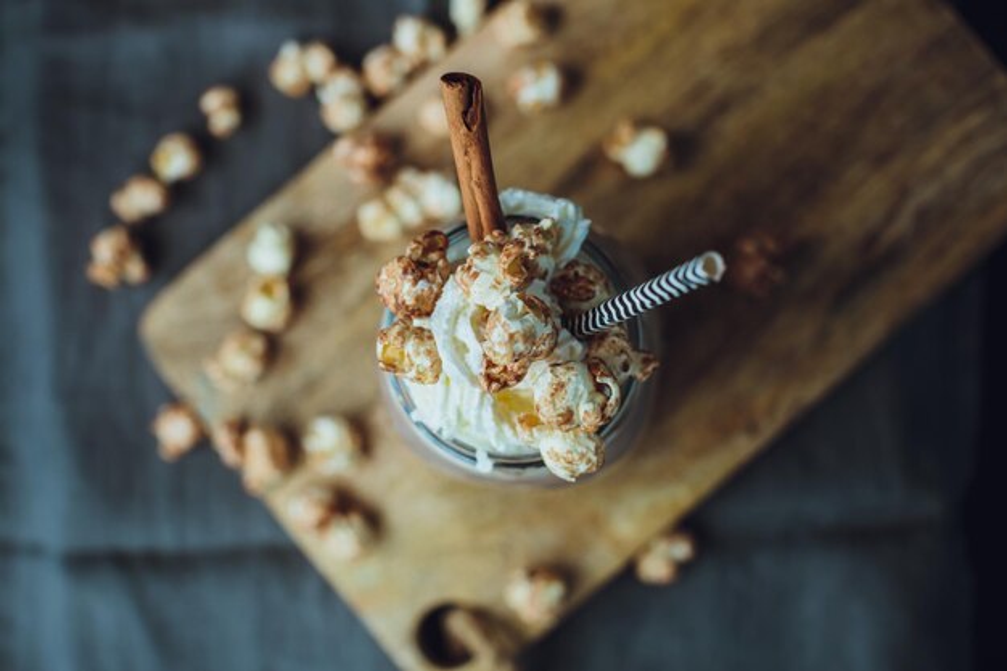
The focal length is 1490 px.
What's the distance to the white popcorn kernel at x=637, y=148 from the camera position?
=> That's 53.2 centimetres.
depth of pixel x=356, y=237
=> Roughly 55.1 centimetres.
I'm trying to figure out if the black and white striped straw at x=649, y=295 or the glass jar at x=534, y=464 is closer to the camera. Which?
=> The black and white striped straw, I think.
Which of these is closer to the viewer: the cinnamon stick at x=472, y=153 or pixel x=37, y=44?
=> Closer: the cinnamon stick at x=472, y=153
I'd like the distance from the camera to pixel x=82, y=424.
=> It's about 60.8 centimetres away.
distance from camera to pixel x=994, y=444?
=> About 65.9 centimetres.
